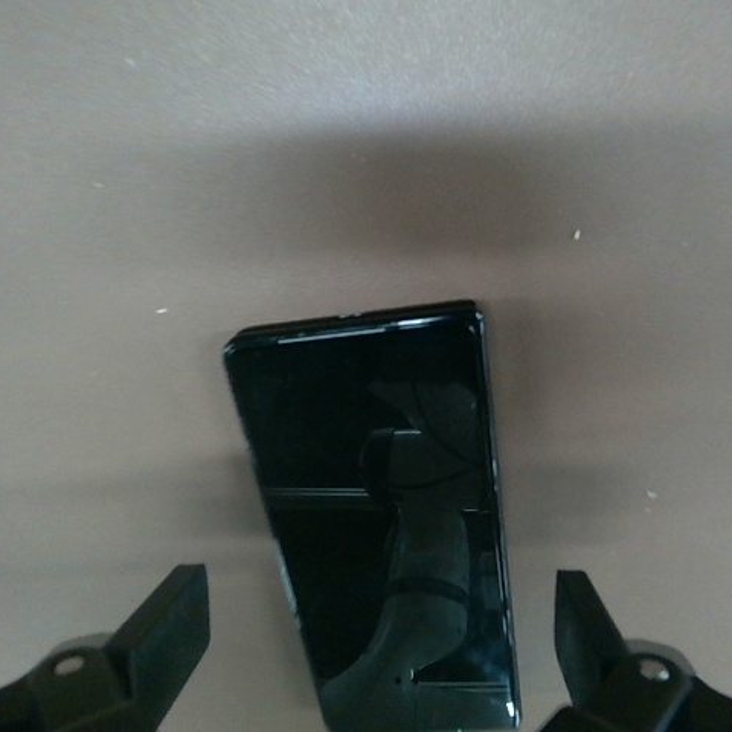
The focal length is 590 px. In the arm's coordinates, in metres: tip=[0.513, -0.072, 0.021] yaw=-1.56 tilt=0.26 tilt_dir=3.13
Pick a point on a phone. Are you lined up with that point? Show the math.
Phone: at (377, 519)
Spot straight below the gripper: (390, 539)
Error right in the image ≈ -0.004 m
Error up in the image ≈ 0.007 m
Image right, in the arm's axes = (cos(yaw), sin(yaw)) = (cos(-1.56), sin(-1.56)) = (0.011, -1.000)
Image up, in the arm's axes = (-sin(yaw), cos(yaw)) = (1.000, 0.011)
Move = error right * image right + error up * image up = -0.004 * (0.011, -1.000) + 0.007 * (1.000, 0.011) = (0.007, 0.004) m
Target = tip + move = (0.513, -0.072) + (0.007, 0.004) = (0.520, -0.068) m
Length of the move = sqrt(0.007^2 + 0.004^2) = 0.008 m
Lined up (within 0.02 m)? 0.008 < 0.02, so yes
